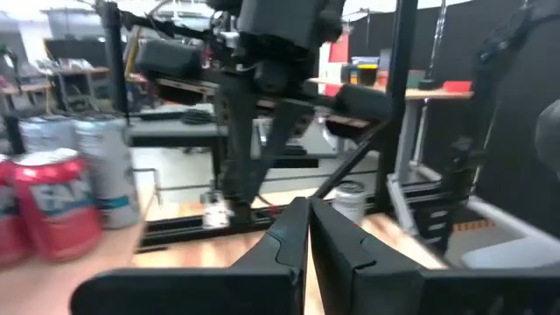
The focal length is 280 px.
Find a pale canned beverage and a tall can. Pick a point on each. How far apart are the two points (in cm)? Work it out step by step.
Pale canned beverage: at (47, 131), depth ≈ 33.3 cm
Tall can: at (101, 131), depth ≈ 34.6 cm
Offset across the image ≈ 5.7 cm
Depth offset = 34.6 − 33.3 = 1.3 cm
Straight-line distance = √(offset across the image² + depth offset²) = √(5.7² + 1.3²) = 5.8 cm
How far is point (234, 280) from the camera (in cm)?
3.4
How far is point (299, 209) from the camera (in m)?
0.092
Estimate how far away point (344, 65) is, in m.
2.812
